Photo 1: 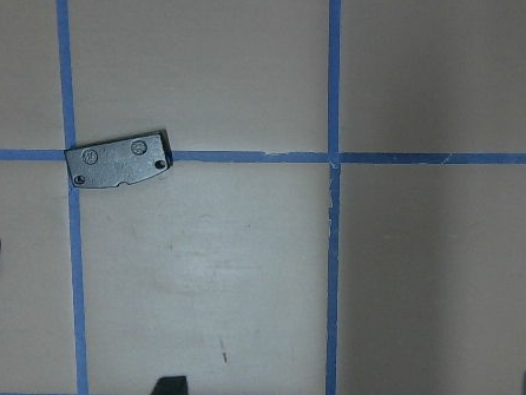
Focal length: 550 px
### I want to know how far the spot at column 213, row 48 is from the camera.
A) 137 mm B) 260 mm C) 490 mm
C

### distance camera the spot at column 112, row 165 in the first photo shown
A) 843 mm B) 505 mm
B

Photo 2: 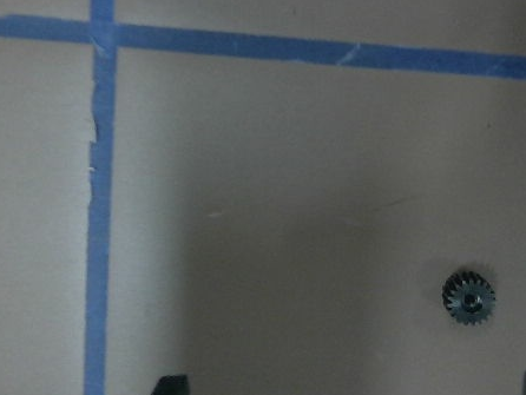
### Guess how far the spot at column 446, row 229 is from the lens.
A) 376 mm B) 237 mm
B

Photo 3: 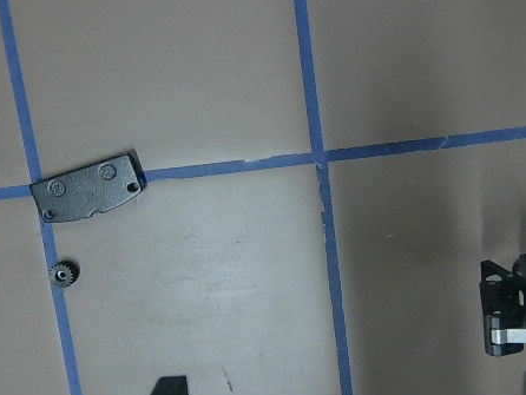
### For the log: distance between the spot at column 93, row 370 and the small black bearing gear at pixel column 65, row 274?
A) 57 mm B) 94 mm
B

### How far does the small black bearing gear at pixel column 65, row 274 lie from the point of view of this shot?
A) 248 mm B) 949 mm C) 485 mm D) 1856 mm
C

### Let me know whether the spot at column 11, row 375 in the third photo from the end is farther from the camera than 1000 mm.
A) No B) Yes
A

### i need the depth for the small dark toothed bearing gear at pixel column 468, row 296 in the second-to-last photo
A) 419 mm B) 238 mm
B

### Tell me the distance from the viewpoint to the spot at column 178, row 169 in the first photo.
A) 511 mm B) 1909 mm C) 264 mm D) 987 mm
A

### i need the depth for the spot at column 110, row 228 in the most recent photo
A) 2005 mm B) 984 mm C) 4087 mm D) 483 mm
D

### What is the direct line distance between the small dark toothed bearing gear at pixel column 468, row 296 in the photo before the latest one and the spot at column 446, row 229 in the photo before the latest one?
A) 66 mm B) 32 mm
B

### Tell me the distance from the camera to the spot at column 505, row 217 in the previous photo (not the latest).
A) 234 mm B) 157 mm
A

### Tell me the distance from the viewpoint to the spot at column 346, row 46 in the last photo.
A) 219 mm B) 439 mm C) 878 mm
B

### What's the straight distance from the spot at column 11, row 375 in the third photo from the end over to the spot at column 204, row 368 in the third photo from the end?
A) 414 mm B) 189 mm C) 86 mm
B

